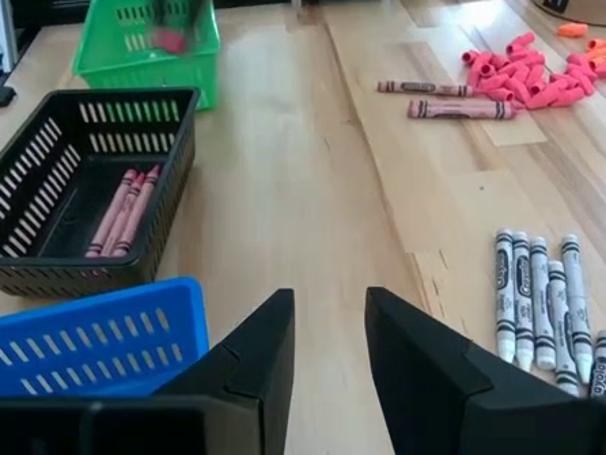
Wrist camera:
[request] fingertips to the black basket @ (14, 237) under 0.55 m? Return a boolean.
[reply] True
[request] does the tool need to go right to center on the crayon @ (103, 227)
Return a boolean.
[reply] False
